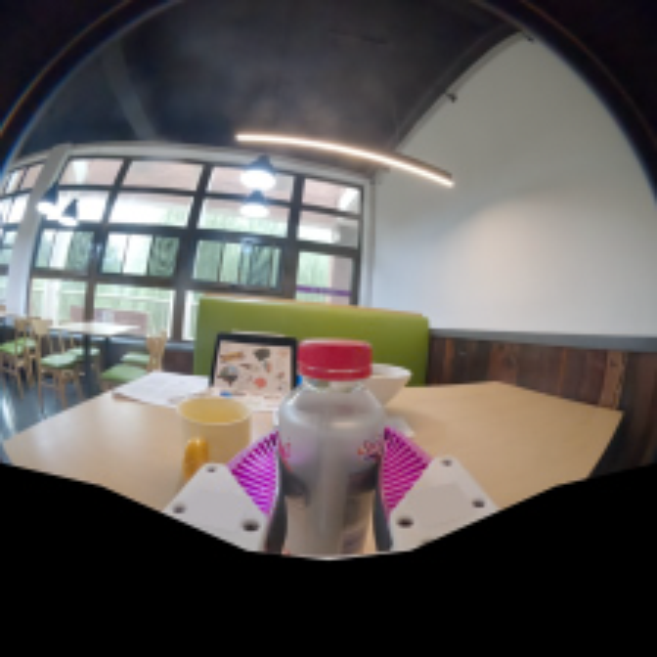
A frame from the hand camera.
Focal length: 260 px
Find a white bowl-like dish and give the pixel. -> (388, 382)
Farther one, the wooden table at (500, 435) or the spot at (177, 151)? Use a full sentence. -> Of the wooden table at (500, 435) and the spot at (177, 151), the one with the larger depth is the spot at (177, 151).
